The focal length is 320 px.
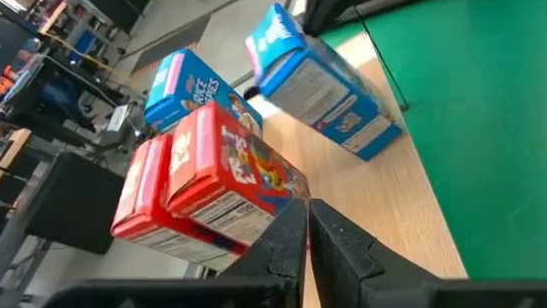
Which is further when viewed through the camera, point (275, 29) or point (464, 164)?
point (464, 164)

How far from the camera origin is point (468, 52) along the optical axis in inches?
16.91

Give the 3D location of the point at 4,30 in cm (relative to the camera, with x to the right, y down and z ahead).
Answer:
(-215.2, -99.1, 258.7)

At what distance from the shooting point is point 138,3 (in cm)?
521.6

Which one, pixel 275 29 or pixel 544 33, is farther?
pixel 544 33

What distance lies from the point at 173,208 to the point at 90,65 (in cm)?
403.7

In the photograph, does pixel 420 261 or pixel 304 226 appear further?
pixel 420 261

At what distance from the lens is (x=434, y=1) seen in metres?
0.514

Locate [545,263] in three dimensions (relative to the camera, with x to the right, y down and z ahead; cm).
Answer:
(24.1, 9.7, 27.9)

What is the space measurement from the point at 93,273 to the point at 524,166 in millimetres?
2645

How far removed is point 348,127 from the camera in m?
0.237

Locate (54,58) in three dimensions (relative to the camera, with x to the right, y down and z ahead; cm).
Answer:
(-192.1, -84.1, 282.8)

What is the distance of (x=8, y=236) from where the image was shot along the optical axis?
84.01 inches

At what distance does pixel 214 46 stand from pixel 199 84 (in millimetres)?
2965

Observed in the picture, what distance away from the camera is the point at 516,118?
353mm

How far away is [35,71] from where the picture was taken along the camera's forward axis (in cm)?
265.8

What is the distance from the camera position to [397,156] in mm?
254

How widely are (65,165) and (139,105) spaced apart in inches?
49.72

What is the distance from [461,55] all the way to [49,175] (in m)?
2.549

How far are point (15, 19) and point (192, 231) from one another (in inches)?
130.78

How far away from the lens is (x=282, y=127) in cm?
35.7

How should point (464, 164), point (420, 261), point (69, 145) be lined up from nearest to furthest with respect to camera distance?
point (420, 261) < point (464, 164) < point (69, 145)

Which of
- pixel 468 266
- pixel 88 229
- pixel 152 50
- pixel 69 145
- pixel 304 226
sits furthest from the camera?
pixel 152 50
